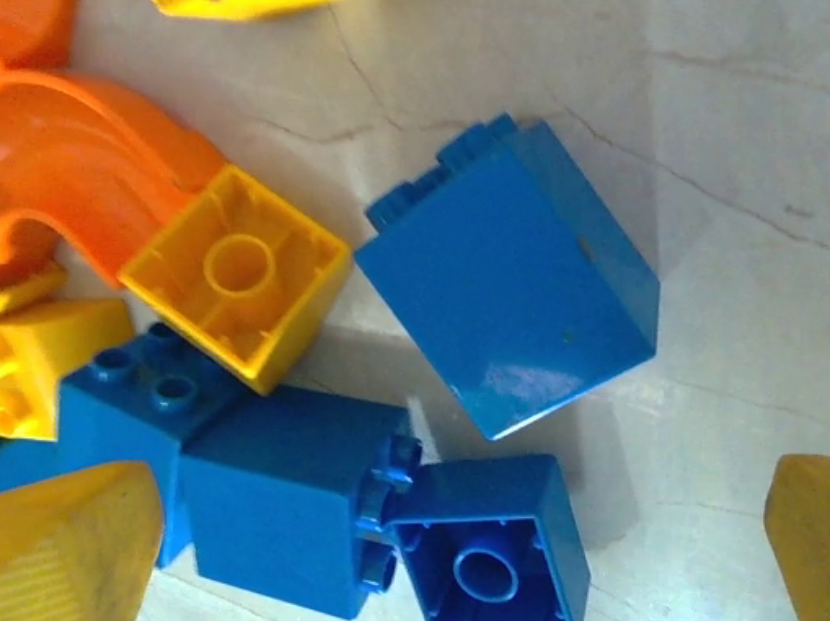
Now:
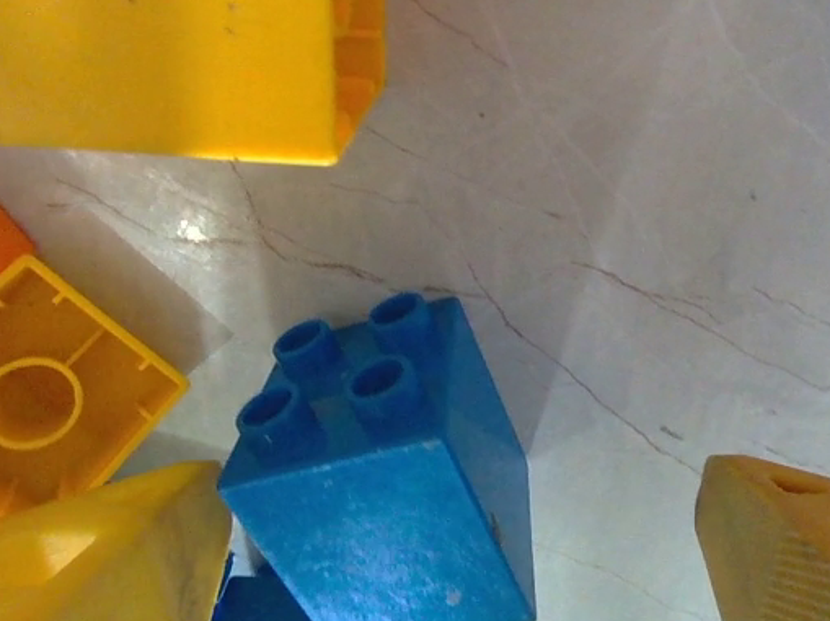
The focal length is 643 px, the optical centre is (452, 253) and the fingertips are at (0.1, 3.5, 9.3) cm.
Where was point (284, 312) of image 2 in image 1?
[412, 174]
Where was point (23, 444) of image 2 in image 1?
[236, 293]
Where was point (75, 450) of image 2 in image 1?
[272, 302]
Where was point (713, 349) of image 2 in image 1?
[804, 101]
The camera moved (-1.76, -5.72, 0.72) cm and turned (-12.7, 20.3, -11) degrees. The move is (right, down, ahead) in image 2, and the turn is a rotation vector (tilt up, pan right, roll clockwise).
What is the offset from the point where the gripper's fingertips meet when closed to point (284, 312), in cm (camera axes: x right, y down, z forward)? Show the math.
Match in image 1: (412, 174)
Lens distortion: small
With the camera's turn undone = (412, 174) rotated by (12.7, -20.3, 11) degrees = (193, -24)
Parallax in y = -24 - 312 = -336 px
Pixels from centre = -24 - 253 = -277 px
Depth = (focal length * move down - pixels from centre * move ahead) / parallax = (643 * (-5.72) - (-277) * 0.72) / (-336) = (-3677.96 - (-199.44)) / (-336) = -3478.52 / (-336) = 10.4 cm
Right of the camera = (x - centre x) * depth / focal length = (284 - 452) * 10.4 / 643 = -2.7 cm
Down from the camera = (y - centre y) * depth / focal length = (312 - 253) * 10.4 / 643 = 1.0 cm
From the fingertips = (right, down, depth) - fingertips = (-2.7, 1.0, 10.4) - (0.1, 3.5, 9.3) = (-2.8, -2.5, 1.1) cm
Would the fingertips close on that exact spot? no
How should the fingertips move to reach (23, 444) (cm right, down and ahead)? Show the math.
Match in image 1: (236, 293)
Lens distortion: small
With the camera's turn undone = (236, 293) rotated by (12.7, -20.3, 11) degrees = (-63, 63)
Parallax in y = 63 - 444 = -381 px
Pixels from centre = 63 - 253 = -190 px
Depth = (focal length * move down - pixels from centre * move ahead) / parallax = (643 * (-5.72) - (-190) * 0.72) / (-381) = (-3677.96 - (-136.8)) / (-381) = -3541.16 / (-381) = 9.3 cm
Right of the camera = (x - centre x) * depth / focal length = (23 - 452) * 9.3 / 643 = -6.2 cm
Down from the camera = (y - centre y) * depth / focal length = (444 - 253) * 9.3 / 643 = 2.8 cm
From the fingertips = (right, down, depth) - fingertips = (-6.2, 2.8, 9.3) - (0.1, 3.5, 9.3) = (-6.3, -0.7, 0.0) cm
Would the fingertips close on that exact spot? no
